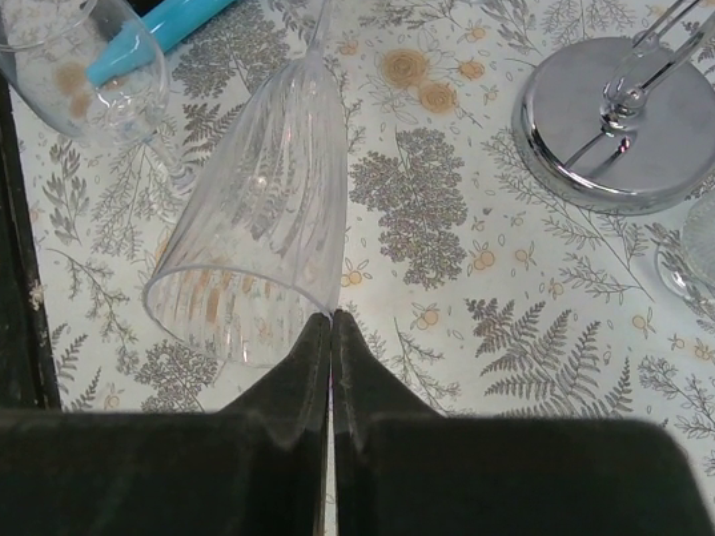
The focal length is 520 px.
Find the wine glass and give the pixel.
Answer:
[258, 198]

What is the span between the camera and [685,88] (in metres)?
0.39

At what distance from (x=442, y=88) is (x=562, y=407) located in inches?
10.20

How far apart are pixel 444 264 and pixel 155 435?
1.164 feet

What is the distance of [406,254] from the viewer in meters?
0.38

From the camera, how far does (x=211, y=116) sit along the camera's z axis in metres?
0.43

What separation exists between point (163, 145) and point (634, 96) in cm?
35.9

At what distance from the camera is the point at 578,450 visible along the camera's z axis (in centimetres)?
3.4

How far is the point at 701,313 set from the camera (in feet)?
1.17

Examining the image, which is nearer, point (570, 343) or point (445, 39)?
point (570, 343)

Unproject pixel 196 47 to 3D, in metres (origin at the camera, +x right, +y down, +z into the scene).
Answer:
(-0.145, -0.199, 0.459)

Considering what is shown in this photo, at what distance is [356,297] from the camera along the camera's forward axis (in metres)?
0.38

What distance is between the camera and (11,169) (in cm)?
43.5

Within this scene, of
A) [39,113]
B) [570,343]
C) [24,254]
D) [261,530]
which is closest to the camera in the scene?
[261,530]

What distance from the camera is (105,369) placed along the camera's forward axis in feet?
1.22

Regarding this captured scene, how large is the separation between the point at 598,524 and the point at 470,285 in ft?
1.15

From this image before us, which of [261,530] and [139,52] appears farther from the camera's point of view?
[139,52]

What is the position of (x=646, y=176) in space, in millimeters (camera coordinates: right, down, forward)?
(202, -64, 370)
